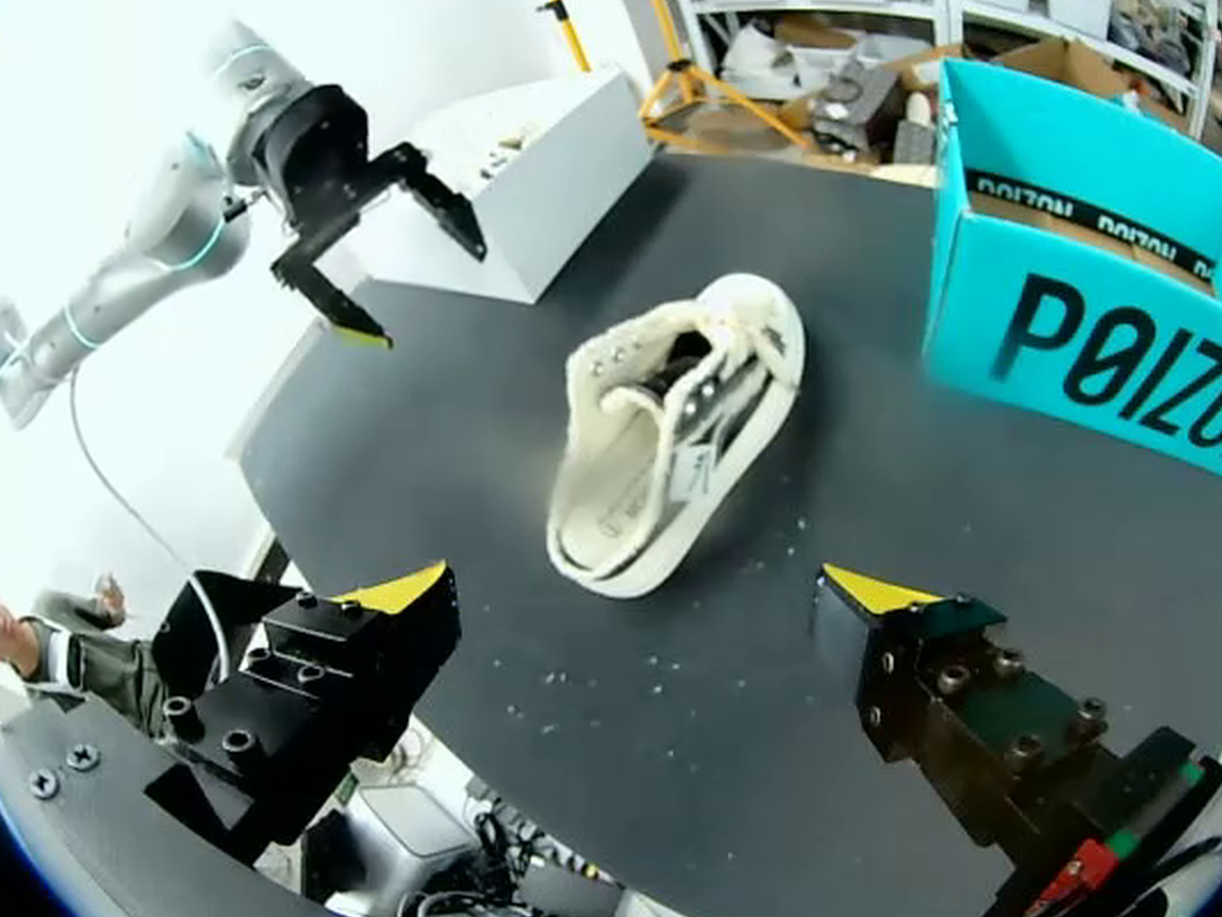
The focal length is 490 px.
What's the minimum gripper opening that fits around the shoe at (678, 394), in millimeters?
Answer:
Best guess: 135 millimeters.
